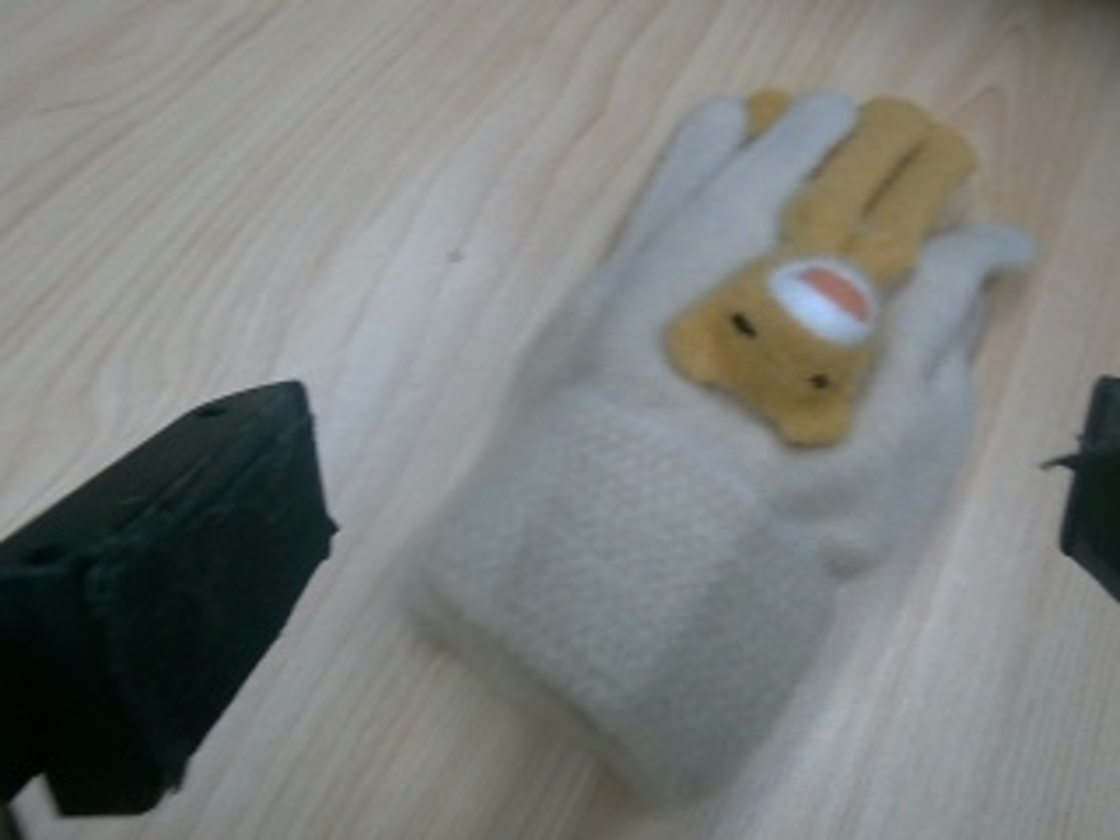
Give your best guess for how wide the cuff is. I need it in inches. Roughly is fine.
~3 inches.
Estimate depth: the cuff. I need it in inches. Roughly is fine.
~6 inches.
